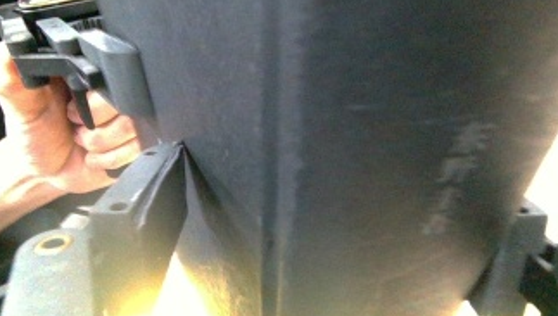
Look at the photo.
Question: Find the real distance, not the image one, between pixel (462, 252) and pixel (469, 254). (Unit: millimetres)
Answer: 2mm

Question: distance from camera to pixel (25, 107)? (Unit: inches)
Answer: 7.5in

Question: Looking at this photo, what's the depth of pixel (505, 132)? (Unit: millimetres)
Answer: 49mm

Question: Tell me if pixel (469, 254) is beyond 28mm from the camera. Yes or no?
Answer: yes

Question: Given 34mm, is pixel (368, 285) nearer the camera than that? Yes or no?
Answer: no

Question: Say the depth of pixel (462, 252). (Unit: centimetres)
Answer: 6.5cm

